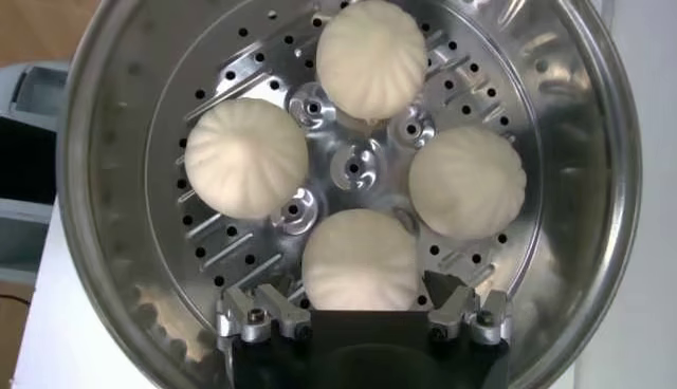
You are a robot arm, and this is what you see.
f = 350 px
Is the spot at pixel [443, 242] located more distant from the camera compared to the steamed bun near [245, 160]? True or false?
true

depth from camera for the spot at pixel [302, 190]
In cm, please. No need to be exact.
24 cm

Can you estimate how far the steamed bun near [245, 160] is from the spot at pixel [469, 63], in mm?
179 mm

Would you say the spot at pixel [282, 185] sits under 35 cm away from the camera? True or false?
true

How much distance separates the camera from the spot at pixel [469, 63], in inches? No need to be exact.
10 in

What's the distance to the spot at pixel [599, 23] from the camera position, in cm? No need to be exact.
19 cm

